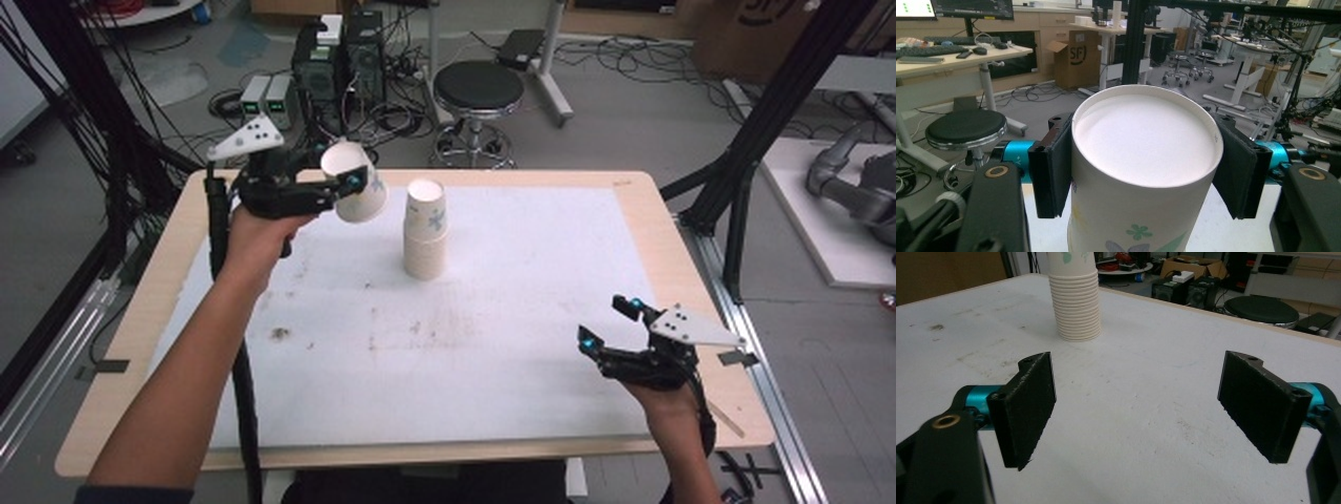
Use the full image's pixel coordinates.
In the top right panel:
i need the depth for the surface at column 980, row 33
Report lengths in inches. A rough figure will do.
83

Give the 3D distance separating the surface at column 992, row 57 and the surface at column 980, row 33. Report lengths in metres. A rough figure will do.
1.12

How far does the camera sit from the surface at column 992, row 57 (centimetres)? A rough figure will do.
129

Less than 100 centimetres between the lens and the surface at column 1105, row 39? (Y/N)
N.

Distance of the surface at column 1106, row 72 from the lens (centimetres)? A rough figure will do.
229

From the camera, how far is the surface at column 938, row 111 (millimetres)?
2018

